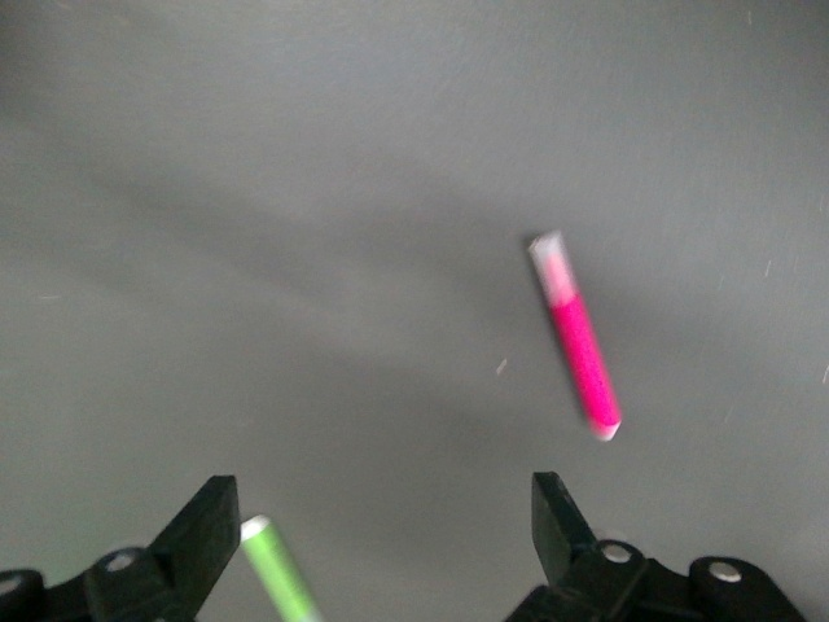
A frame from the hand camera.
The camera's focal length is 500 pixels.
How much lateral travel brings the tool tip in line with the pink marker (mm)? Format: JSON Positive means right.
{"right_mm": 94}
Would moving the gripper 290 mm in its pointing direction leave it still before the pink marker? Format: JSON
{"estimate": false}
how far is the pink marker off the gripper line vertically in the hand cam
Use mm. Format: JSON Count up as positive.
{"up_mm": 55}
